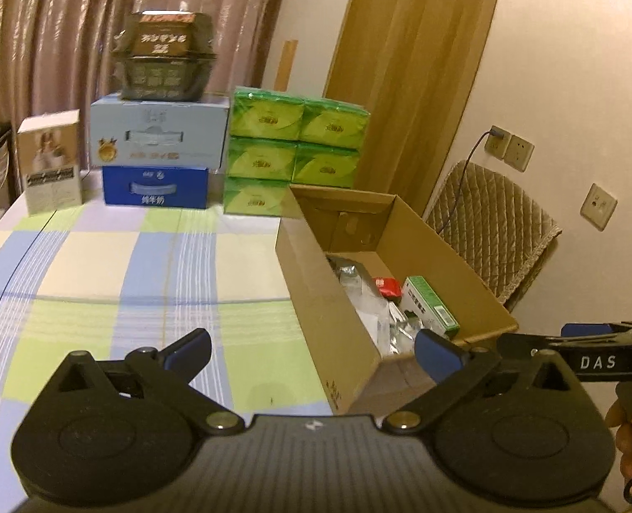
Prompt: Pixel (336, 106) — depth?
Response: approximately 0.549m

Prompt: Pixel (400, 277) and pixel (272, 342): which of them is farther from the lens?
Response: pixel (400, 277)

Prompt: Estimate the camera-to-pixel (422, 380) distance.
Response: approximately 0.294m

